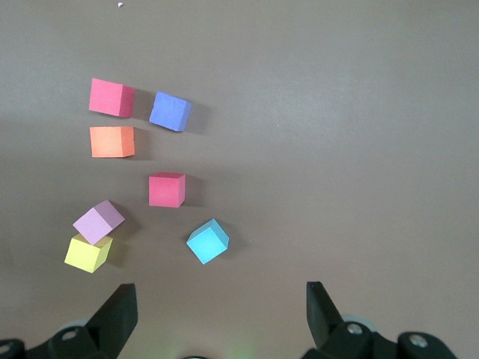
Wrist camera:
Knock the light-blue cube at (208, 241) into the pink cube at (110, 97): which way does the pink cube at (110, 97) go on camera, right or left?

Left.

If the light-blue cube at (208, 241) is dragged toward the purple cube at (102, 218), which side of the light-blue cube at (208, 241) leads, right or left?

Left.

If the items were numbered upward starting from the bottom of the picture, which of the light-blue cube at (208, 241) or the pink cube at (110, 97) gets the larger number?

The pink cube.

Taking image rows numbered from the top, is the row of the purple cube at (102, 218) minus the row of the pink cube at (110, 97) positive or negative?

Positive.

